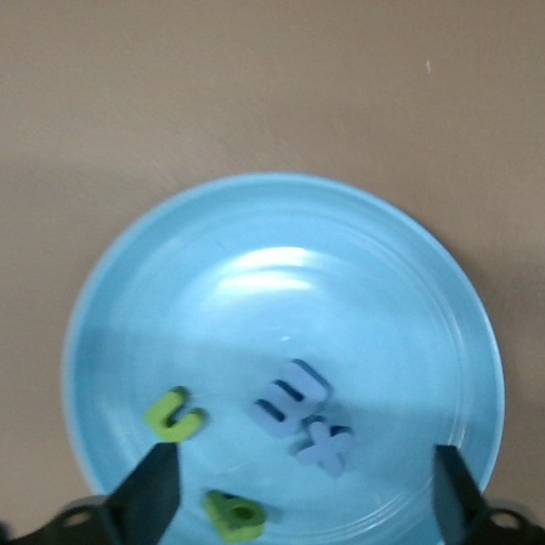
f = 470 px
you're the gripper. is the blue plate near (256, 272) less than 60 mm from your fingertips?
No
